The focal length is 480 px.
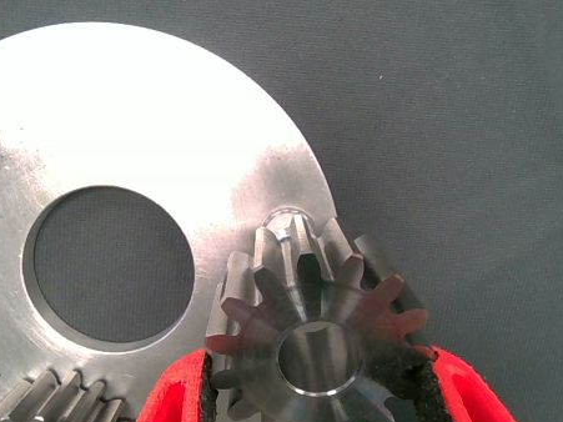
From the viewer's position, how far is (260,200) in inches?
5.65

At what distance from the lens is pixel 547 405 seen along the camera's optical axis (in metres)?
0.16

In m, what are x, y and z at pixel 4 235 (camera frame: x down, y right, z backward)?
(0.007, -0.083, -0.142)

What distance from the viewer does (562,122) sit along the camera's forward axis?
151 millimetres

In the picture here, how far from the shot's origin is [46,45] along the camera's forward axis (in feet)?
0.44

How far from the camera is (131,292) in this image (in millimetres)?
152

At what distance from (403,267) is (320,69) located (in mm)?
67

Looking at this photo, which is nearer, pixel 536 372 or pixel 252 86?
pixel 252 86

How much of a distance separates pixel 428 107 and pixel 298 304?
90 mm

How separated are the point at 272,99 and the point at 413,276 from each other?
0.07 meters

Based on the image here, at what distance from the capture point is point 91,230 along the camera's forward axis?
0.489 ft

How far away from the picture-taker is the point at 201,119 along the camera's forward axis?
0.14 meters

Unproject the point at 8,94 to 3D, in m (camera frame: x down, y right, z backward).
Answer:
(-0.033, -0.077, -0.135)

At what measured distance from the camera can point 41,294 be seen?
0.495 feet

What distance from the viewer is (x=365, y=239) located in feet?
0.31

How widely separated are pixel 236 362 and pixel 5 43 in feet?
0.36

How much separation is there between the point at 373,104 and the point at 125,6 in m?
0.08

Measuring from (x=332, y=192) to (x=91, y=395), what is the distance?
3.82 inches

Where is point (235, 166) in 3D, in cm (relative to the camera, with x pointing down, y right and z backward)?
(-1.3, -1.3, -14.2)

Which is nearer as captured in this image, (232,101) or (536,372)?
(232,101)
